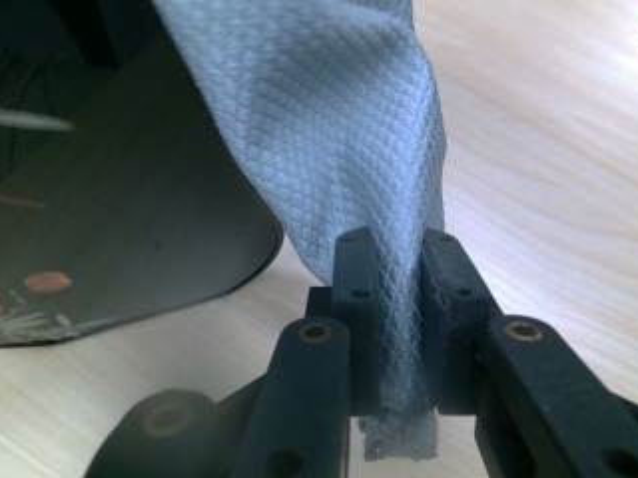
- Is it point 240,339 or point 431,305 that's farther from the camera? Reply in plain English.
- The farther one is point 240,339.
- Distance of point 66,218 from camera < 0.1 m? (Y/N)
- N
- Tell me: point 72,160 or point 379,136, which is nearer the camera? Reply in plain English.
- Point 379,136 is the nearer one.
